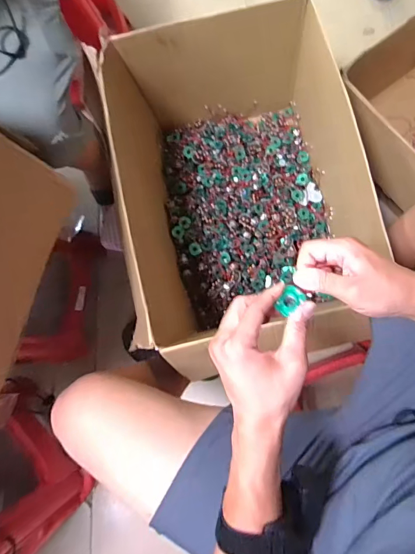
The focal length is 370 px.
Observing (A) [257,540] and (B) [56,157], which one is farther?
(B) [56,157]

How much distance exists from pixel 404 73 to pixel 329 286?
1.04 m

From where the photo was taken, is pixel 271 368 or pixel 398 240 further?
pixel 398 240

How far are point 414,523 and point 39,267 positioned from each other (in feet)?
1.91

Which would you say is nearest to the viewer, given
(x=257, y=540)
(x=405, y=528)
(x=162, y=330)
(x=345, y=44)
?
(x=405, y=528)

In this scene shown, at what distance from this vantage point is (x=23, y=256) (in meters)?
0.60

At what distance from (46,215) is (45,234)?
0.03 metres

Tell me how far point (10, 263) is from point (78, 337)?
1.961 feet

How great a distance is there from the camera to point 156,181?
1009mm

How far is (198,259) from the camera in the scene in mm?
1003

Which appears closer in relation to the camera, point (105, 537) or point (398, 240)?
point (398, 240)

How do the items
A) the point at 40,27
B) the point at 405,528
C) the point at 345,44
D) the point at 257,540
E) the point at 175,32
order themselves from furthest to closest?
1. the point at 345,44
2. the point at 175,32
3. the point at 40,27
4. the point at 257,540
5. the point at 405,528

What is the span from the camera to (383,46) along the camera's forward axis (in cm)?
78.2

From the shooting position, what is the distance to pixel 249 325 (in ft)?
1.17

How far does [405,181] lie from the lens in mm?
822

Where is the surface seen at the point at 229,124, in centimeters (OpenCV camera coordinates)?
(7.4, -48.6, 109.5)

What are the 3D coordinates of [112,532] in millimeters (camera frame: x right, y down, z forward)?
(-227, 632, 1120)

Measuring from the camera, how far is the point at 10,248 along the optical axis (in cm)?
57.7

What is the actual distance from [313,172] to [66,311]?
0.82 meters

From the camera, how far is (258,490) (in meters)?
0.35

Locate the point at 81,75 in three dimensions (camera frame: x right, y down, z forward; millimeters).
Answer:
(-293, -485, 853)

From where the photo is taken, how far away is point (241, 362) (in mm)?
343

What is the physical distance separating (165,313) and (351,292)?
0.63 m
